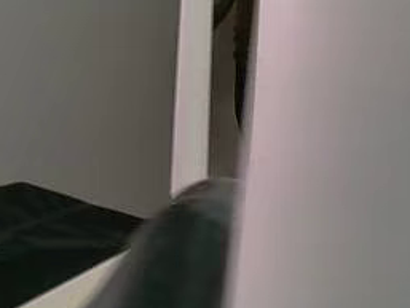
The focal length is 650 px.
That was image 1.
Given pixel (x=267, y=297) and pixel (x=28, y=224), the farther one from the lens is pixel (x=28, y=224).
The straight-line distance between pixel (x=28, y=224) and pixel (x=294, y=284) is 83 centimeters.
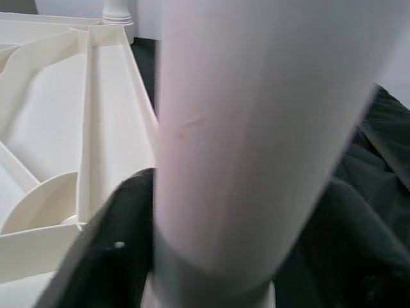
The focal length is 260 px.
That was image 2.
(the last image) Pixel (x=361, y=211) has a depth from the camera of 6 centimeters.
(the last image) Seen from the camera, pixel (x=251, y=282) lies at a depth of 6 centimeters.
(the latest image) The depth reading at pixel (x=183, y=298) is 7 centimeters.
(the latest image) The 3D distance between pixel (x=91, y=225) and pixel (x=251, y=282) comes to 4 centimeters.
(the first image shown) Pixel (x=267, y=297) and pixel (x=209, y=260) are 1 centimeter apart.
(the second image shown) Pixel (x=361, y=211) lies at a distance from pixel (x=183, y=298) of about 5 centimeters.
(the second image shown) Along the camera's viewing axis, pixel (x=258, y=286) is 6 centimeters out.
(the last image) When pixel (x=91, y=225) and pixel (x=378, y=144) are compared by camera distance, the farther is pixel (x=378, y=144).
